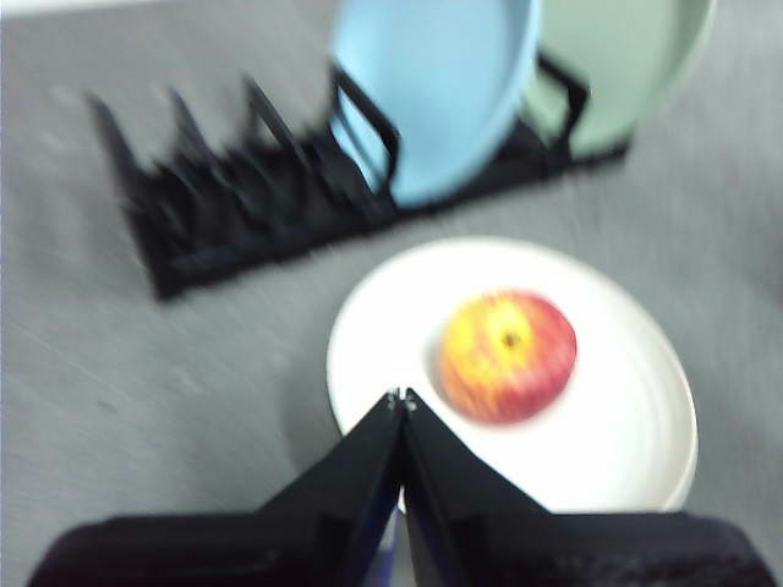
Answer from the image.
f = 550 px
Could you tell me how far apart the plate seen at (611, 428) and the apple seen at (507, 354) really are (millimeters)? 86 mm
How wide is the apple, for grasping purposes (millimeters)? 72 mm
